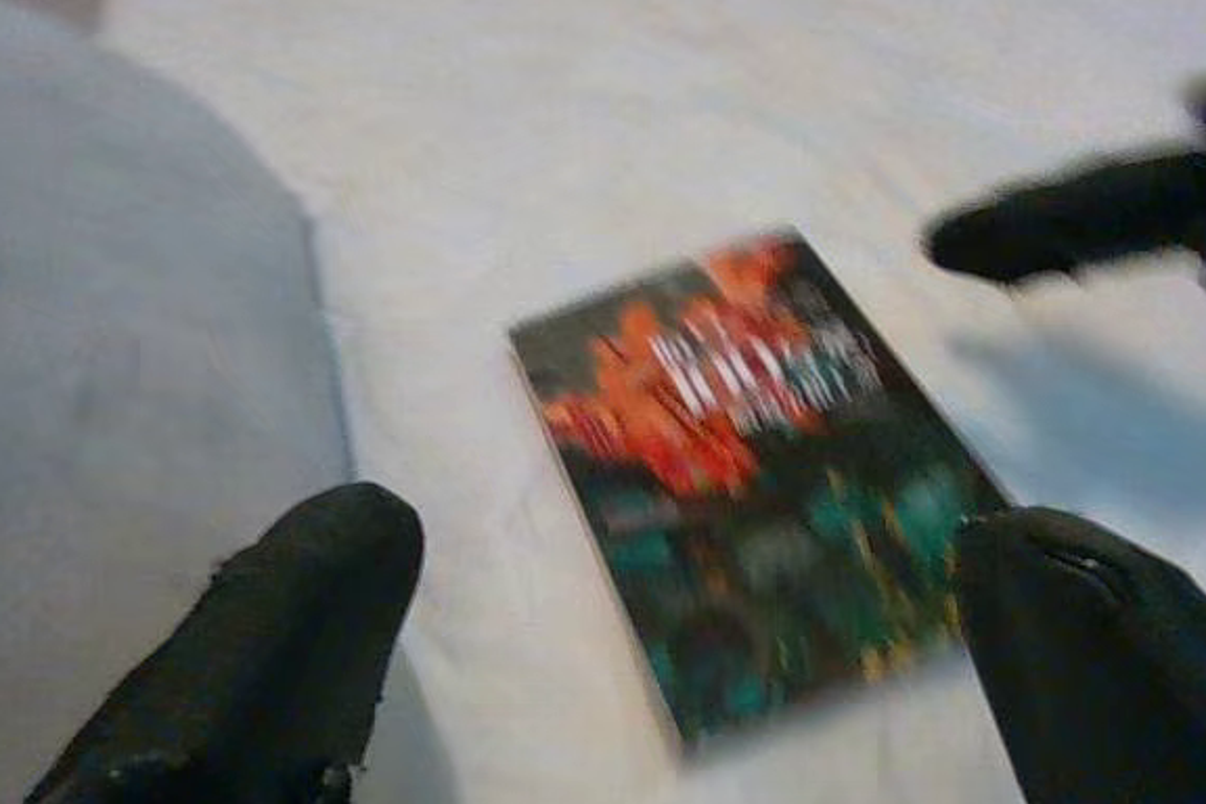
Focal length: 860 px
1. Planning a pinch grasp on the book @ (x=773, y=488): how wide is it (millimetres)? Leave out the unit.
142
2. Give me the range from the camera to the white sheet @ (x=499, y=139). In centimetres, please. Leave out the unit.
49.8
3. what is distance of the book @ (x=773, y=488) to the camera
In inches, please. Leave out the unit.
12.6
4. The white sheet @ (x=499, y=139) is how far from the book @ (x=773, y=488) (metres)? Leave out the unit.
0.297
